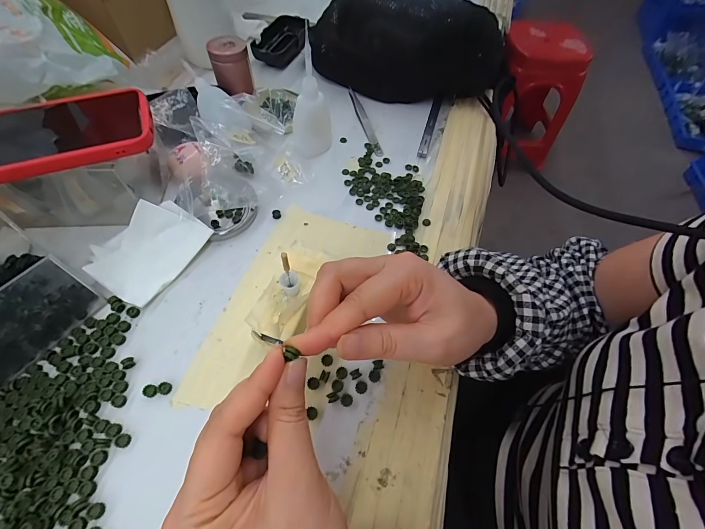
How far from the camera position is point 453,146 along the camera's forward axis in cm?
38.1

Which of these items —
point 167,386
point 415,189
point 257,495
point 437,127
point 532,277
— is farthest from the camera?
point 437,127

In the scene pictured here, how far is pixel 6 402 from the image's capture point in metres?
0.225

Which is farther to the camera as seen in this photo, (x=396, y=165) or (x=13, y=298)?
(x=396, y=165)

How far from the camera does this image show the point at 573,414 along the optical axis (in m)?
0.238

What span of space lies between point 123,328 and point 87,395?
0.051 m

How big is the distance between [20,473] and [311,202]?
11.33 inches

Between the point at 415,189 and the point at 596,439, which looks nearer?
the point at 596,439

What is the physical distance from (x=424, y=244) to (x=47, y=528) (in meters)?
0.334

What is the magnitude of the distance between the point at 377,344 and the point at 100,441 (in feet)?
0.664

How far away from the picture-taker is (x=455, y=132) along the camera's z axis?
39.5 centimetres

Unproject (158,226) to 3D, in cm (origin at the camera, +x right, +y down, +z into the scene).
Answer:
(-17.5, -3.5, 29.0)

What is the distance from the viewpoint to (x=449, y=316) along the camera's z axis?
0.609 ft

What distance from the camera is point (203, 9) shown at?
41.3 cm

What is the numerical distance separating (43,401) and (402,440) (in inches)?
9.96

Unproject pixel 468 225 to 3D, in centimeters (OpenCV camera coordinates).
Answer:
(12.1, -4.1, 33.7)

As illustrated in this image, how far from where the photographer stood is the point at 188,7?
1.313ft

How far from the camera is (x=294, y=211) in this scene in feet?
1.077

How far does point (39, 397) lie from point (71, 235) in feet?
0.495

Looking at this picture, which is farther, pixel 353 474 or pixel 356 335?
pixel 353 474

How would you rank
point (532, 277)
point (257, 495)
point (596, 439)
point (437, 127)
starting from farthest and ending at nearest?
point (437, 127) > point (532, 277) > point (596, 439) > point (257, 495)

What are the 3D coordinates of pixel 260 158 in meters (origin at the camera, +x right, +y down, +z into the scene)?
(-0.098, -0.112, 0.341)

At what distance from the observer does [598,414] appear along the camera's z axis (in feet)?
0.702
